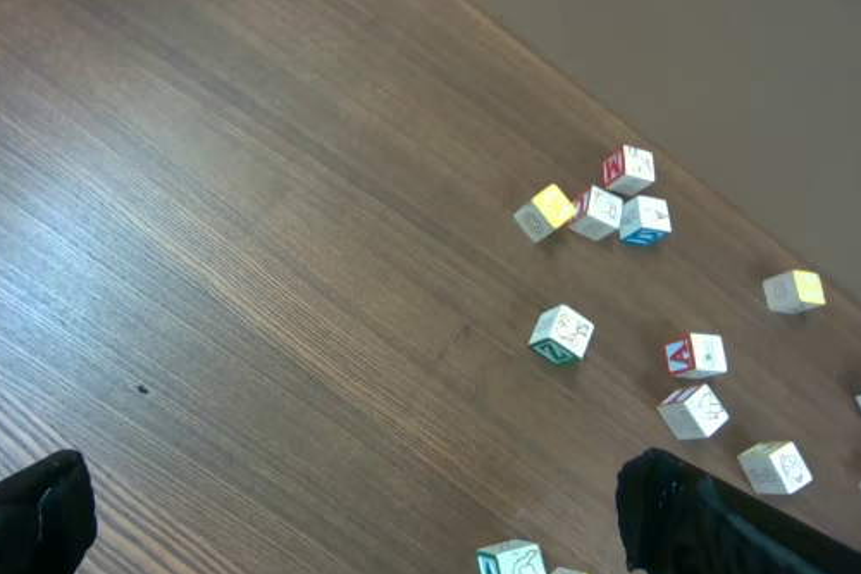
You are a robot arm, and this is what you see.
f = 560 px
I need to move sideways to line up with the green-faced cube located at column 565, row 330, and the move is 15 centimeters right.
In the tool frame, the pale wooden cube located at column 512, row 564 is offset from the fingertips by 9 centimeters right, 23 centimeters down and 16 centimeters forward.
Ignoring sideways offset, the green-faced cube located at column 565, row 330 is ahead of the fingertips along the approach axis by 28 centimeters.
